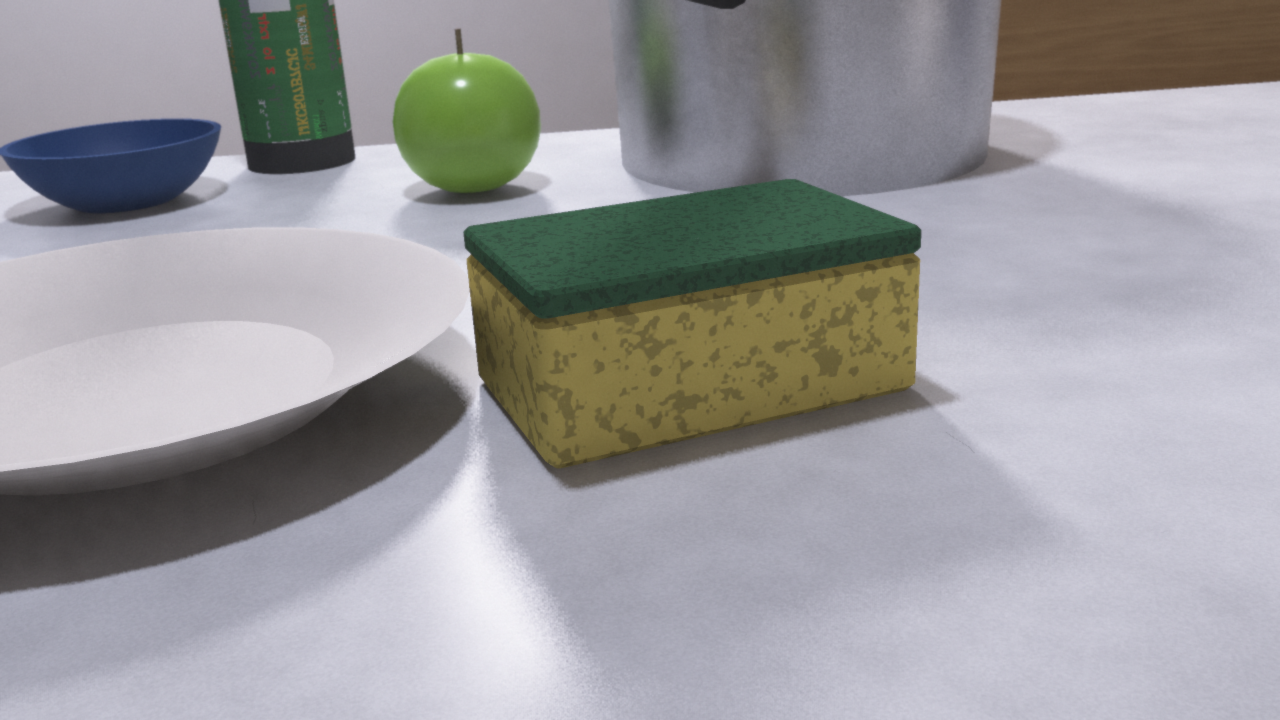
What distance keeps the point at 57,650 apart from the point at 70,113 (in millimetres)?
3054

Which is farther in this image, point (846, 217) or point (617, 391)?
point (846, 217)

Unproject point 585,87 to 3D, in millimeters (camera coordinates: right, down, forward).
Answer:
(-180, -898, 3834)

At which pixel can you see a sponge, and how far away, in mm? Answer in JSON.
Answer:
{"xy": [690, 314], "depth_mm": 248}

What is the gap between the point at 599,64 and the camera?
3.85 meters

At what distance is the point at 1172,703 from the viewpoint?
0.558ft

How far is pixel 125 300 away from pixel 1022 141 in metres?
0.39

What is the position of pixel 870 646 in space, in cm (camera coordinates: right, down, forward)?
(3.7, 4.6, 18.6)

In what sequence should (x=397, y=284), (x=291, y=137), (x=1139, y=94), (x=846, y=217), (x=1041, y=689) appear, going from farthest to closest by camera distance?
1. (x=1139, y=94)
2. (x=291, y=137)
3. (x=397, y=284)
4. (x=846, y=217)
5. (x=1041, y=689)

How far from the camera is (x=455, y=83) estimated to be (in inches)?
18.20

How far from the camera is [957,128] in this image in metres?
0.47

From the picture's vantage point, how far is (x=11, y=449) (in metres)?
0.26

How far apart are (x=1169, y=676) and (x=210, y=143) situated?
44.1 centimetres

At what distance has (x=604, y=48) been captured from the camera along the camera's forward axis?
384.2 centimetres

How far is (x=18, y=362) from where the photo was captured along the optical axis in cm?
31.7

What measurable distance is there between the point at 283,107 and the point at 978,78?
0.31 metres

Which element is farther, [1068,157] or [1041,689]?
[1068,157]

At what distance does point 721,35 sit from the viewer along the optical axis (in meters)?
0.45
